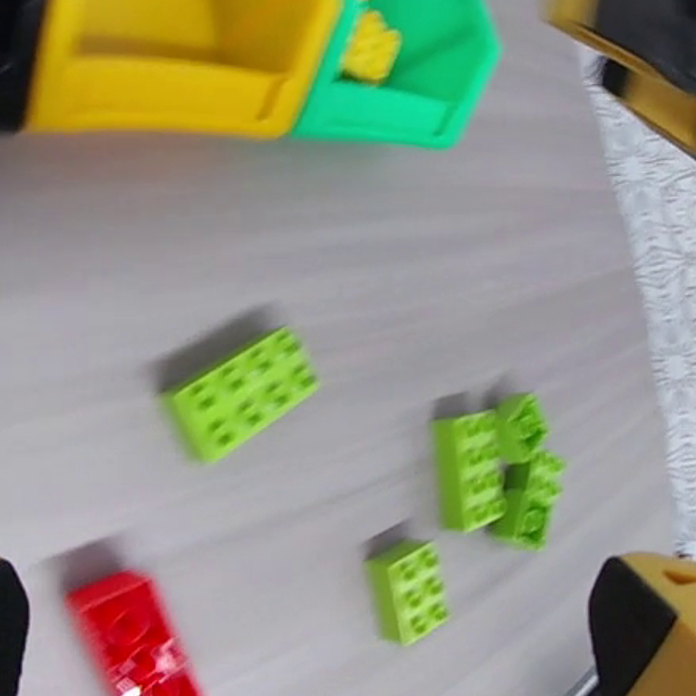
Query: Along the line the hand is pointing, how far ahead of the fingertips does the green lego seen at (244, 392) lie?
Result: 6.5 in along the approach axis.
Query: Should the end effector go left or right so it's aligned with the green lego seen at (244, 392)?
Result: The answer is left.
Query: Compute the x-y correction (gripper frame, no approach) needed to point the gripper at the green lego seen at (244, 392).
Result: Move the gripper 0.7 in left and 3.0 in down.
